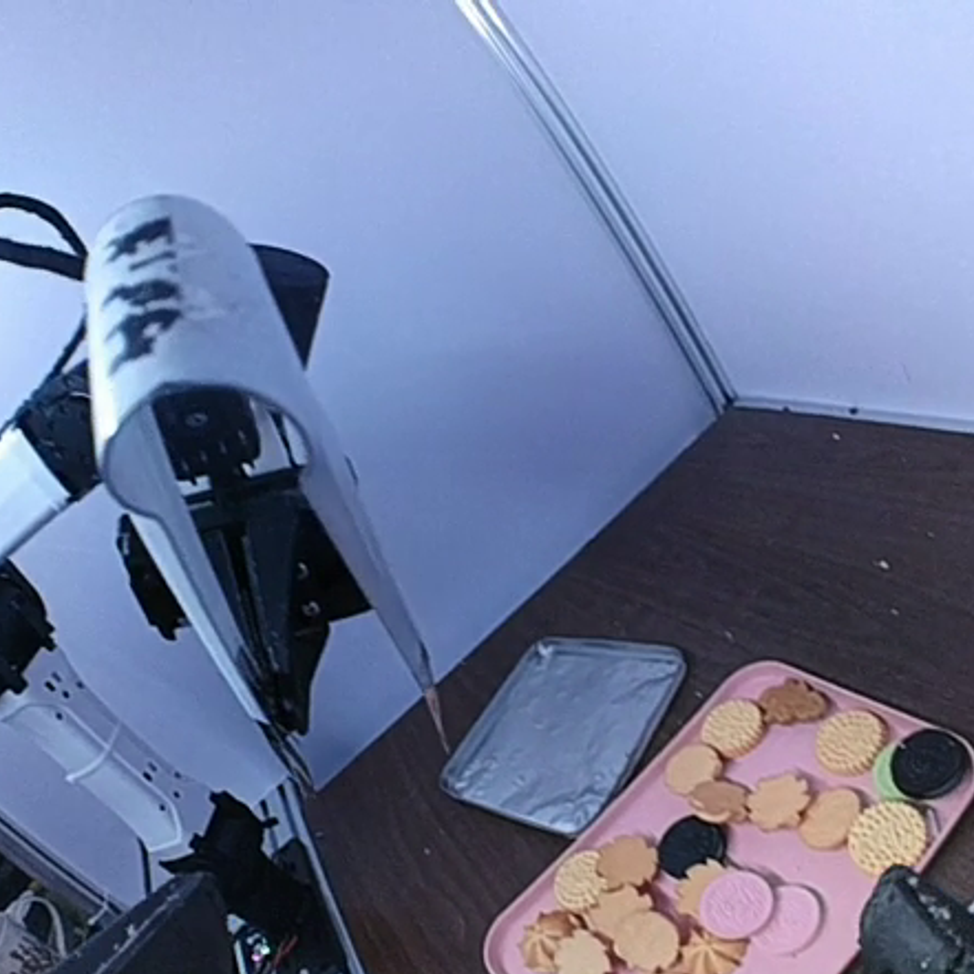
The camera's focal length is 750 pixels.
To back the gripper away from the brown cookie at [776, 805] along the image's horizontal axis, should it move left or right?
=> left
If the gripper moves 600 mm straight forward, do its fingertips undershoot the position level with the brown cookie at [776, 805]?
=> no
